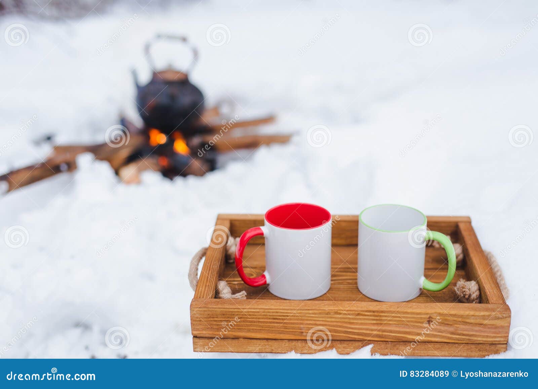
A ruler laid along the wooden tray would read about 372 millimetres.
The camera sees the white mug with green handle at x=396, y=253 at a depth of 894 millimetres.
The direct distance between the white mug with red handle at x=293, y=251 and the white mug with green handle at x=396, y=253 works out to 125 millimetres.
